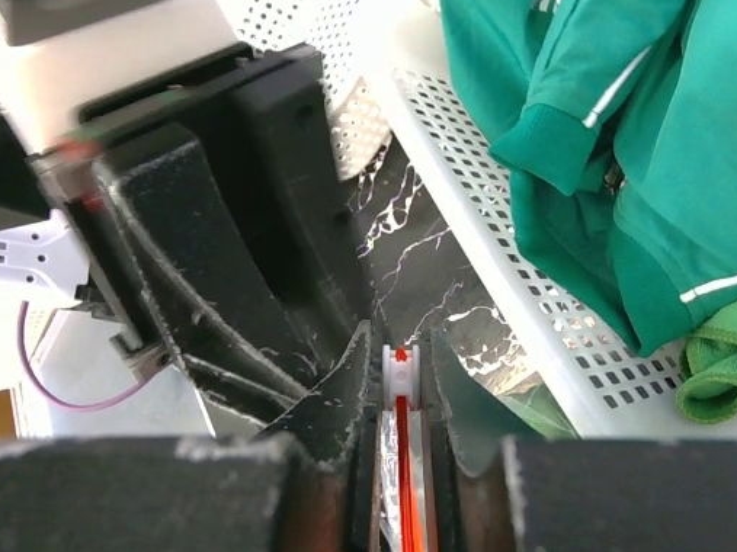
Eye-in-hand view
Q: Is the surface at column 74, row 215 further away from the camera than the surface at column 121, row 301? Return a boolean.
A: False
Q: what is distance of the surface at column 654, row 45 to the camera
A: Looking through the camera, the surface at column 654, row 45 is about 22 cm away.
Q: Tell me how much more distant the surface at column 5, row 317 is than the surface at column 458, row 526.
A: The depth of the surface at column 5, row 317 exceeds that of the surface at column 458, row 526 by 82 cm.
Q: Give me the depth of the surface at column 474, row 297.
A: Measured from the camera, the surface at column 474, row 297 is 40 cm away.
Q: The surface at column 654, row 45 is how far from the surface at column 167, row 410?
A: The Euclidean distance from the surface at column 167, row 410 to the surface at column 654, row 45 measures 61 cm.
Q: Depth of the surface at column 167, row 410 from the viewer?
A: The scene depth at the surface at column 167, row 410 is 66 cm.
